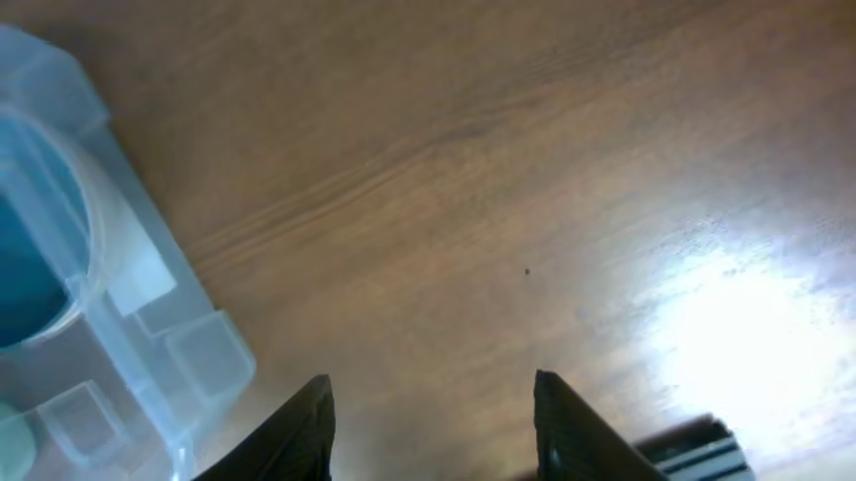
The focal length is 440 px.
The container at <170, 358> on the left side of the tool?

yes

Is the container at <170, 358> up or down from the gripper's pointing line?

down

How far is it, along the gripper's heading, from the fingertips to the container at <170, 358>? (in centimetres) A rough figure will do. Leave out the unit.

26

